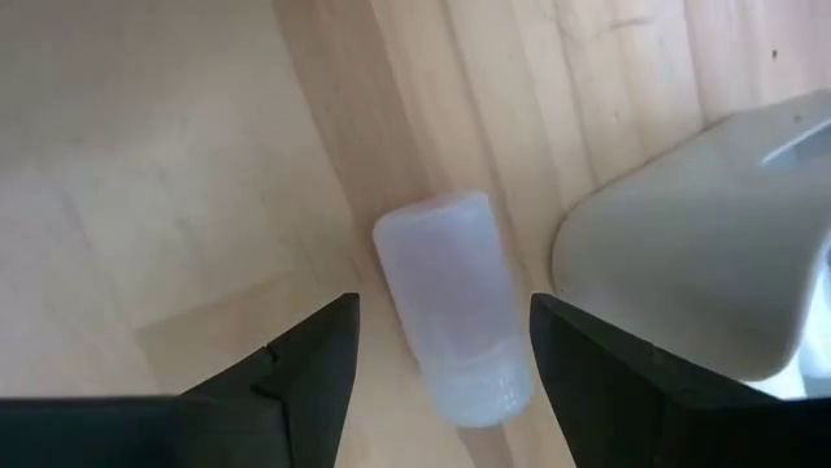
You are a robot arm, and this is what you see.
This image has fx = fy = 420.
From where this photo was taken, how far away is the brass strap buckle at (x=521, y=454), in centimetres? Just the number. No brass strap buckle in this image.
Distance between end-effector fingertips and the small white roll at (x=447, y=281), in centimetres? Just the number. 1.0
